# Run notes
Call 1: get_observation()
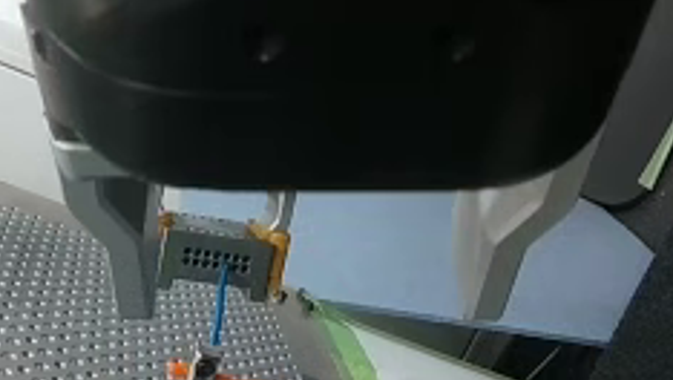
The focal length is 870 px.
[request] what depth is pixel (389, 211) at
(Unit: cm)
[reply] 112.1 cm.
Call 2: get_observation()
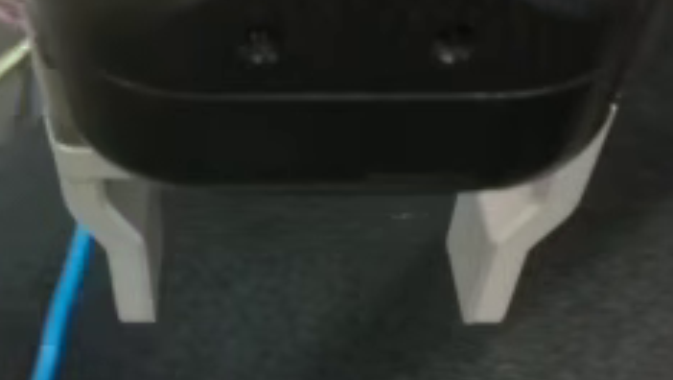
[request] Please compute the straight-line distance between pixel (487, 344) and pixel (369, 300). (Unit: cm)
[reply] 14.6 cm.
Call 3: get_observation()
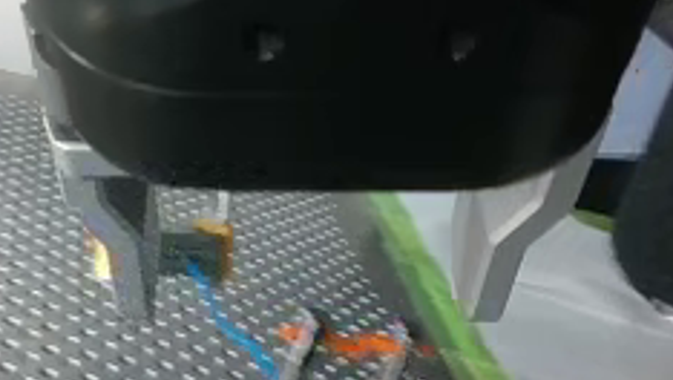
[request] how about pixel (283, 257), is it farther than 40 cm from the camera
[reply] Yes.
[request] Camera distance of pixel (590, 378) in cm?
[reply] 62.7 cm.
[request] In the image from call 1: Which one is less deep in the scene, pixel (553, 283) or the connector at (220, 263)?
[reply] The connector at (220, 263).
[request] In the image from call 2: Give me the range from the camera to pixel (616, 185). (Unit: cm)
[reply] 84.8 cm.
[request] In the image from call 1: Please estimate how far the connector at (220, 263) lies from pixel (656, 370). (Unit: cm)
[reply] 61.6 cm.
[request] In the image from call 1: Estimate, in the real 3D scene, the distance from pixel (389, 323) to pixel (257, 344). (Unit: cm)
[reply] 27.5 cm.
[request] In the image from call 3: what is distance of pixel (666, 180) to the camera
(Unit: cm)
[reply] 87.7 cm.
